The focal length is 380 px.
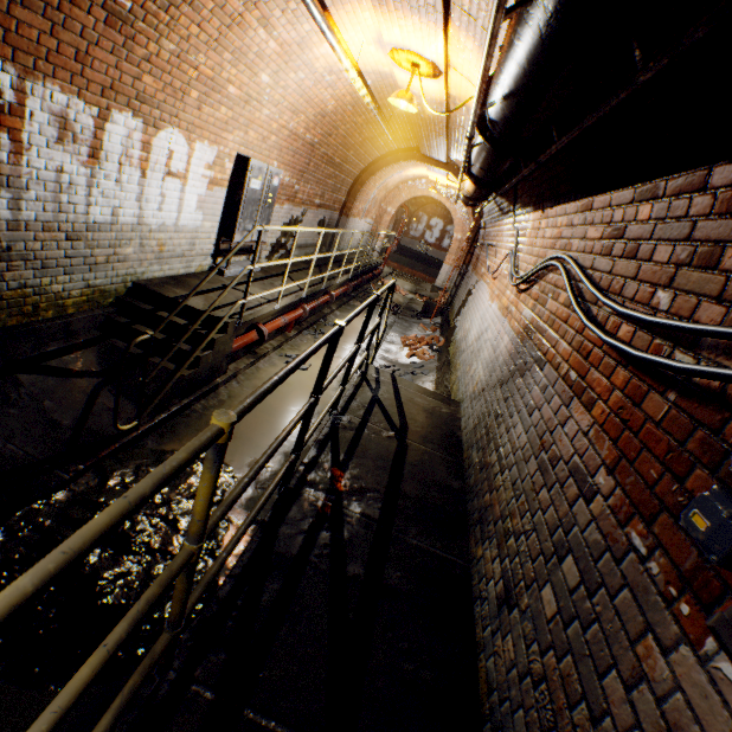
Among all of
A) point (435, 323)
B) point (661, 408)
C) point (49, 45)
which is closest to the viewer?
point (661, 408)

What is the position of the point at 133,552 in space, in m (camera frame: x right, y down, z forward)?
(-1.72, 1.38, 2.80)

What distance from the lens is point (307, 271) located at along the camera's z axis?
30.3ft

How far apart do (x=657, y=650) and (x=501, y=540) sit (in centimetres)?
125

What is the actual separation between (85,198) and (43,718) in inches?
178

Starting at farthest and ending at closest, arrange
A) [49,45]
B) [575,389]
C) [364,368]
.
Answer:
[364,368] → [49,45] → [575,389]

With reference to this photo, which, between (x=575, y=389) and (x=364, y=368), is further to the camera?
(x=364, y=368)

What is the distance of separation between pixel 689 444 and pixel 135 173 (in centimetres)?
539

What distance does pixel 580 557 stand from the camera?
1536mm

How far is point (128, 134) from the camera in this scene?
4.03 metres

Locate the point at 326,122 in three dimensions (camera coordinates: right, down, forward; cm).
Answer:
(-77, -476, 745)

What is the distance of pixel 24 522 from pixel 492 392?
13.0 feet

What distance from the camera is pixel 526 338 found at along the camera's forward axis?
3.35 meters

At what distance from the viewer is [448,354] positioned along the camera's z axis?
8064 millimetres

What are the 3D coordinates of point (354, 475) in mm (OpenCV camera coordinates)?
(-87, 879, 3030)

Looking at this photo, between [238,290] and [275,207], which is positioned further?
[275,207]

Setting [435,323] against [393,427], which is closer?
[393,427]

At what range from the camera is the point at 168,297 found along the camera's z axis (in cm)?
496

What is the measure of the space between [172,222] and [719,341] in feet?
19.2

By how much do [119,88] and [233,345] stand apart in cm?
303

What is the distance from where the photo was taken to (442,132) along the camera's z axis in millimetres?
7947

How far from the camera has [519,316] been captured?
3.85 meters

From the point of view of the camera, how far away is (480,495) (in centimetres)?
295
